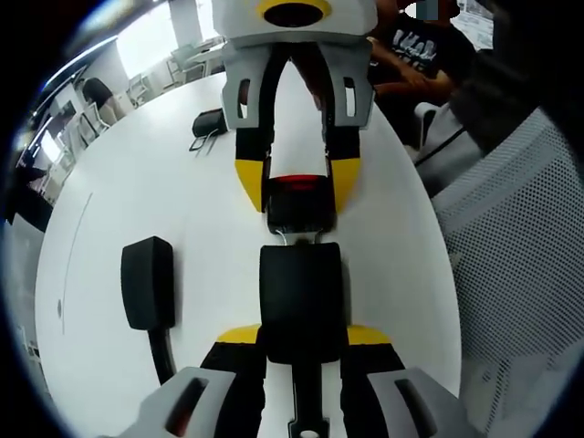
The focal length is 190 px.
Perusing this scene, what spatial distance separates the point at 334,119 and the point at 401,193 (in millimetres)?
103

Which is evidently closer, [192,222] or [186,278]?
[186,278]

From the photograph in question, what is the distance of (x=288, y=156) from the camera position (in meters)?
0.192

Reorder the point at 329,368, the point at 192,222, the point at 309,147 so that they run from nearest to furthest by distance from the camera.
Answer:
1. the point at 329,368
2. the point at 192,222
3. the point at 309,147

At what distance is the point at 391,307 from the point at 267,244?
10.8cm

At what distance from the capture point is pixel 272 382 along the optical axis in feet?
0.343

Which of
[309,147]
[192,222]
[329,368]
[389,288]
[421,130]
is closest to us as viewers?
[329,368]

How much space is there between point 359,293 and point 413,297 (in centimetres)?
4.7

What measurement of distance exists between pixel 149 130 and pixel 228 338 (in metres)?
0.411

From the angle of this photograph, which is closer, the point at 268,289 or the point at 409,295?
the point at 268,289

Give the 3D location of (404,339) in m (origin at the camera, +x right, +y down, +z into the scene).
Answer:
(0.079, 0.081, 0.114)

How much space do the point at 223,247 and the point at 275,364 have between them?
0.099m

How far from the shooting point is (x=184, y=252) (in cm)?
14.8

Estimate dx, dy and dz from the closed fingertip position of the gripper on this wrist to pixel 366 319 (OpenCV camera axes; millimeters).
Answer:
(44, 4, 7)

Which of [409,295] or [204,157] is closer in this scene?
[409,295]

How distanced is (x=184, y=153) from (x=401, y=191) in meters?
0.263

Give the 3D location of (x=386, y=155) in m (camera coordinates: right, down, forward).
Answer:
(0.099, -0.087, 0.192)

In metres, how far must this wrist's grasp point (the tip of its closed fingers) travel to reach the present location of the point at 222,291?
0.067

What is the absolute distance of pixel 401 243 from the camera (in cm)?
14.7

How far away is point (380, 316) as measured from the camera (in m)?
0.123

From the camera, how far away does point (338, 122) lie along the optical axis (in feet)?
0.361

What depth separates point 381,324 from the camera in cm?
12.1

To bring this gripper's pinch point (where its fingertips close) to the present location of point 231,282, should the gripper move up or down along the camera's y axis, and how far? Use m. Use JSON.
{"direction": "up", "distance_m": 0.020}

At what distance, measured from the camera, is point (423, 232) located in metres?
0.151

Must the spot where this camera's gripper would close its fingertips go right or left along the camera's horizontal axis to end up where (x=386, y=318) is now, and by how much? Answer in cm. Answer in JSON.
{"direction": "right", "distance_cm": 6.0}

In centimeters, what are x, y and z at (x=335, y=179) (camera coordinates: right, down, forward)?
(2.5, -3.8, 13.2)

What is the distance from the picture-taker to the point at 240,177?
5.20 inches
